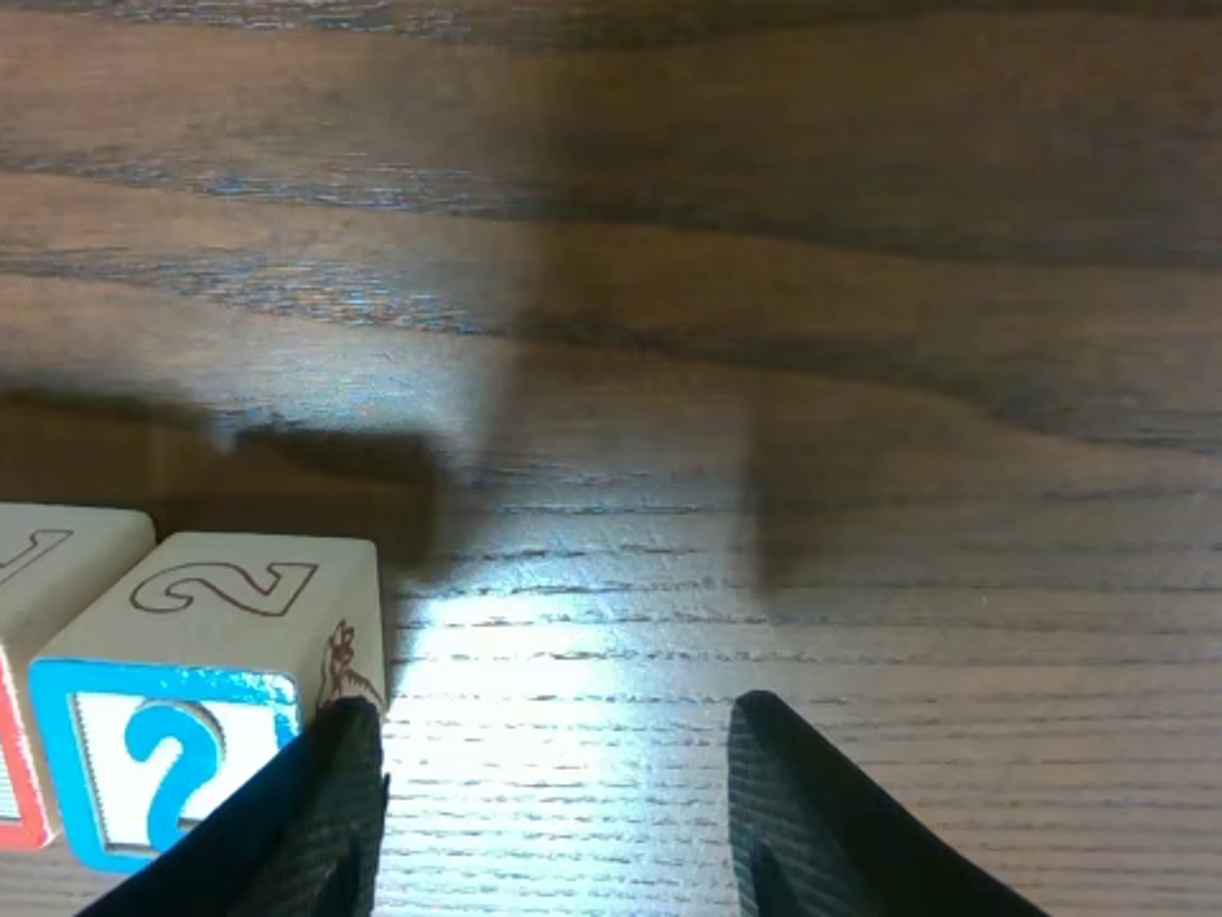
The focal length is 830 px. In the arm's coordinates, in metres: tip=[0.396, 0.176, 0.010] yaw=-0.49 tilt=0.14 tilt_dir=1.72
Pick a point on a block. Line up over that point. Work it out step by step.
Block: at (227, 638)
Spot straight below the gripper: (556, 659)
Error right in the picture ~ -0.034 m
Error up in the picture ~ 0.016 m
Picture right, in the arm's axes = (cos(yaw), sin(yaw)) = (cos(-0.49), sin(-0.49)) = (0.882, -0.471)
Picture up, in the arm's axes = (-sin(yaw), cos(yaw)) = (0.471, 0.882)
Move = error right * picture right + error up * picture up = -0.034 * (0.882, -0.471) + 0.016 * (0.471, 0.882) = (-0.022, 0.030) m
New position = tip + move = (0.396, 0.176) + (-0.022, 0.030) = (0.374, 0.206) m
Distance to move = sqrt((-0.022)**2 + 0.030**2) = 0.037 m
Lined up before the move (within 0.02 m)? 0.037 >= 0.02, so no
